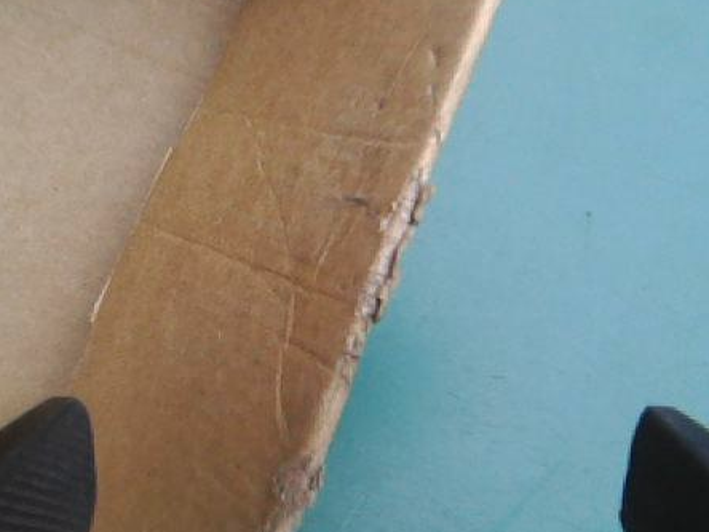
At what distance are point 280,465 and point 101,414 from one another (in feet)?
0.24

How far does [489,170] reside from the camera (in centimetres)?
28.1

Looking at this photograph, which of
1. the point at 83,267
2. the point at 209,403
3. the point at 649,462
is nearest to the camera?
the point at 649,462

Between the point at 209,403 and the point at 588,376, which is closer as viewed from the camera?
the point at 209,403

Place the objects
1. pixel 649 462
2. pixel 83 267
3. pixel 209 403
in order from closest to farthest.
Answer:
pixel 649 462, pixel 209 403, pixel 83 267

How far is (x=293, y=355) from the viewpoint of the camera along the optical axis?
166 mm

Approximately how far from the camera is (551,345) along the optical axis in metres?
0.28

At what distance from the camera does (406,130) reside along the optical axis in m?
0.17

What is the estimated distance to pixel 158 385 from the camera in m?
0.20

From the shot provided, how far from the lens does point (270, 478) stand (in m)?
0.16

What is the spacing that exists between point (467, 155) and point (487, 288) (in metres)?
0.05

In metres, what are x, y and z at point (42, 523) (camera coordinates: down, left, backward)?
(0.033, 0.041, -0.104)

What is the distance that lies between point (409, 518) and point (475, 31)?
17.1cm

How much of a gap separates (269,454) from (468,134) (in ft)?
0.52

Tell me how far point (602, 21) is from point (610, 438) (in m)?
0.15

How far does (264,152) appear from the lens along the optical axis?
0.660 feet

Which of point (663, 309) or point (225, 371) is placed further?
point (663, 309)

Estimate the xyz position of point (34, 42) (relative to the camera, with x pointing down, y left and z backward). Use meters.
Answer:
(-0.074, 0.106, -0.261)

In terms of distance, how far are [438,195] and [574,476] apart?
0.11m

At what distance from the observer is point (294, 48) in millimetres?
209

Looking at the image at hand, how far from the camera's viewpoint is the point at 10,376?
0.835ft

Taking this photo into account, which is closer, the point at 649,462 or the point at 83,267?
the point at 649,462

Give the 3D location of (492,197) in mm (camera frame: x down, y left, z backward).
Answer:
(-25, -49, -281)
